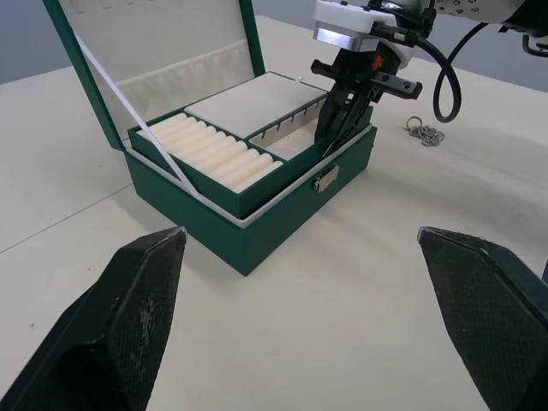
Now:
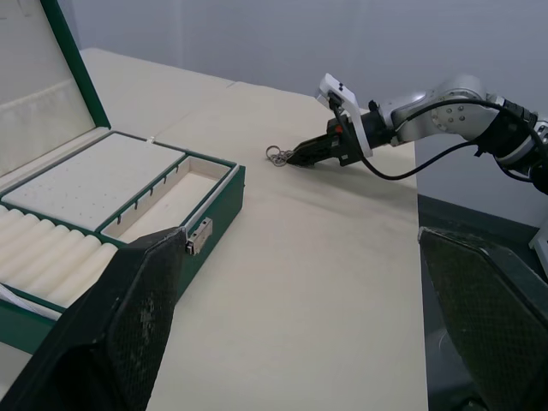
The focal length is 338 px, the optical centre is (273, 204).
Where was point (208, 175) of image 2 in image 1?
hidden
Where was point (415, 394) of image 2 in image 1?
hidden
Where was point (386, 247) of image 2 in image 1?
[513, 236]
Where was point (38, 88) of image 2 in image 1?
[219, 45]
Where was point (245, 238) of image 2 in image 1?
[364, 196]
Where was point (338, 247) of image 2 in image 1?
[457, 224]
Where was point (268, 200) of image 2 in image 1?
[394, 167]
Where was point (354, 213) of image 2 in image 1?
[484, 196]
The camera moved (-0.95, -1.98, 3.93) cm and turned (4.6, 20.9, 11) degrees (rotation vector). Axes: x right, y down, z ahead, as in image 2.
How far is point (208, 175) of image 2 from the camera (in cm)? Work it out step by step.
In image 1: hidden, so can't triangulate
Depth ~ 36.9 cm
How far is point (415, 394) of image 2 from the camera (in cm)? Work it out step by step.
In image 1: hidden, so can't triangulate
Depth ~ 24.5 cm
